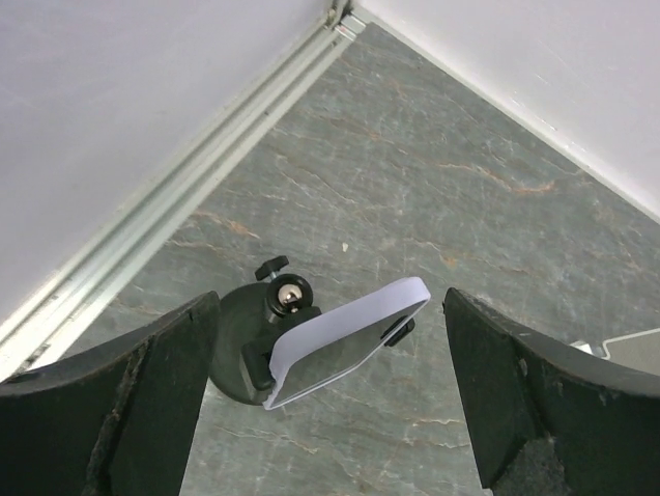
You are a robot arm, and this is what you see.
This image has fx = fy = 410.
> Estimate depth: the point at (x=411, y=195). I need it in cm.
48.9 cm
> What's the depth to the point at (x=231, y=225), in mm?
419 mm
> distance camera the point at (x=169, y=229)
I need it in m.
0.403 m
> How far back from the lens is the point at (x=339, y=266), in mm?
433 mm
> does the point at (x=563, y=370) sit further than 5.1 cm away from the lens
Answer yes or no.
yes
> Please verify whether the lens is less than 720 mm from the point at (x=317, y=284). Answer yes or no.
yes
